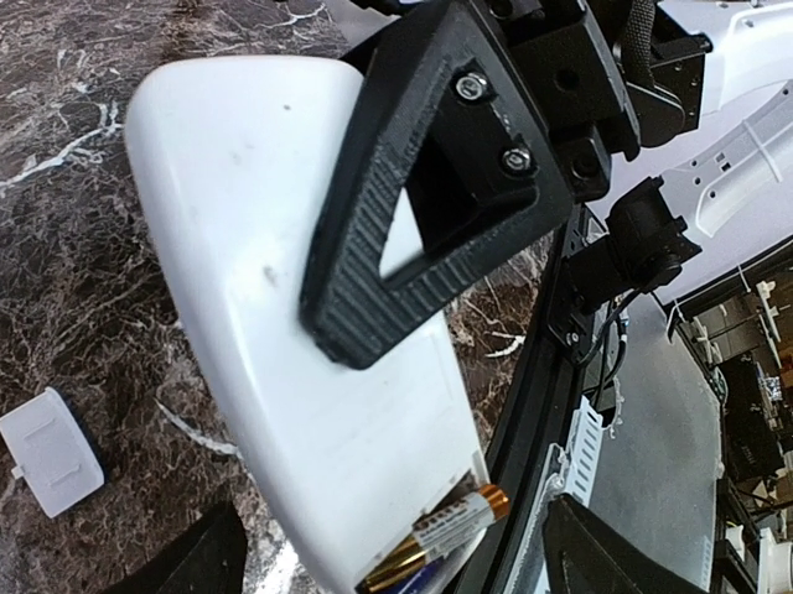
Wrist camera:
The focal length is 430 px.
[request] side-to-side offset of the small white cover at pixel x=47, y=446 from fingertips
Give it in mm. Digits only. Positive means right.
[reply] -149
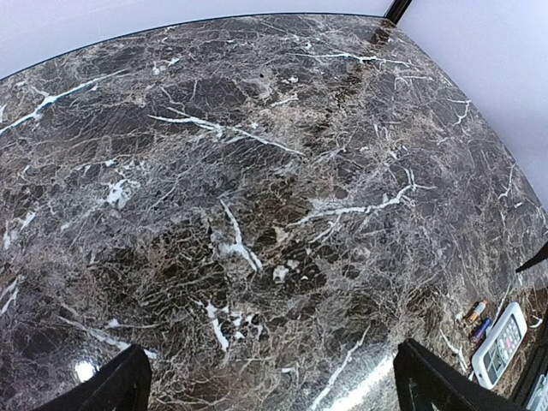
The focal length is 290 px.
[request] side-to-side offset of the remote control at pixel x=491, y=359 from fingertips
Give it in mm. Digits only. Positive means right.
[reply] 261
